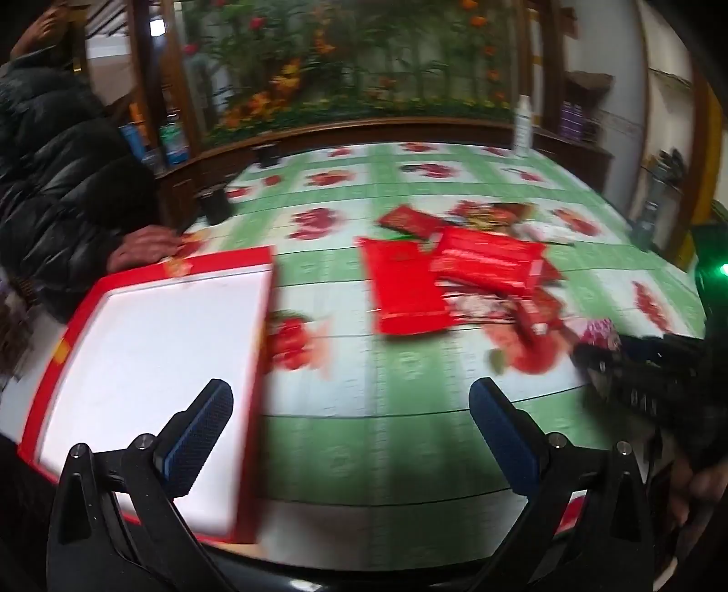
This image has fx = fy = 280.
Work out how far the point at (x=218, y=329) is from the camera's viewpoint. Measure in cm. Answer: ~22.6 cm.
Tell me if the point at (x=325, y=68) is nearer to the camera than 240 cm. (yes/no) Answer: Yes.
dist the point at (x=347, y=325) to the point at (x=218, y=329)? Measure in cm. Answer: ~11.3 cm.
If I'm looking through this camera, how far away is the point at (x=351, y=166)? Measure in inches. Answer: ~21.5 in.
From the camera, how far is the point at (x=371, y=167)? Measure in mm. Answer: ~535 mm.
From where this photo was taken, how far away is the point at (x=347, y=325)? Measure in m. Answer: ~0.229 m.
